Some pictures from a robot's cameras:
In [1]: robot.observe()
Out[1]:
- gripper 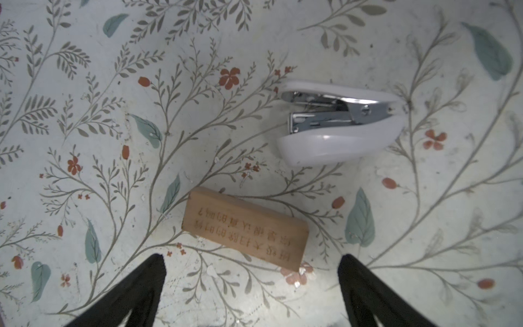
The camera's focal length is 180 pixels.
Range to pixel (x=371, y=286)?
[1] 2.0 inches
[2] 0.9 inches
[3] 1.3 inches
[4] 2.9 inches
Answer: 4
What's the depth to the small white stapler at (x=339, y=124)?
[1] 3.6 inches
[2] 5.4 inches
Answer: 1
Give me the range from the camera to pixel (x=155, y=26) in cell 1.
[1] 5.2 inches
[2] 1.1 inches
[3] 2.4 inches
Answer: 1
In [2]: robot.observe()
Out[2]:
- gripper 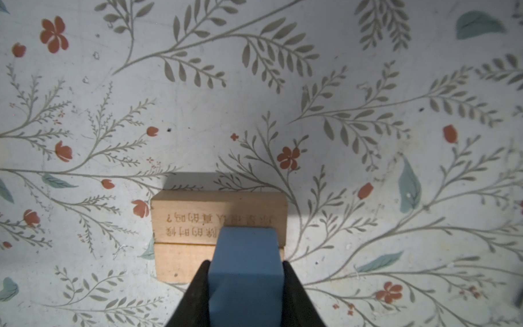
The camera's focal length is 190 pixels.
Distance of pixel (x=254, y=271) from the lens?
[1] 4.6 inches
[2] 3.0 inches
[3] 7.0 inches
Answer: 2
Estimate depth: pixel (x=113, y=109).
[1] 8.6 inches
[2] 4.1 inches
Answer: 2
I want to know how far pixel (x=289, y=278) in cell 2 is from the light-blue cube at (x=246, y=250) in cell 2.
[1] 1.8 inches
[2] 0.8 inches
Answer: 2
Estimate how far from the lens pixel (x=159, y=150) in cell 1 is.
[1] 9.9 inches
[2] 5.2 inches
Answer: 2
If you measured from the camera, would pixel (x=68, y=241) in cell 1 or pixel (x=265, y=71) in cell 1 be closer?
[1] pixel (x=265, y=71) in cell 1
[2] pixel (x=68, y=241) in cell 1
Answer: 1
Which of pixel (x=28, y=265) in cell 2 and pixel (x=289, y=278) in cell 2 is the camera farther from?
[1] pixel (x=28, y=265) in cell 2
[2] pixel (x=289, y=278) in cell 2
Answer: 1
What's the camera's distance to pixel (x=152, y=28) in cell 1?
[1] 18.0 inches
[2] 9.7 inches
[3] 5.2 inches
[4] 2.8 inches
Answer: 3
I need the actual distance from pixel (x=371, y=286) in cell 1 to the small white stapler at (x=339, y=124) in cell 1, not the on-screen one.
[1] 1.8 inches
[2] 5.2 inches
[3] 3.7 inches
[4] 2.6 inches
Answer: 4
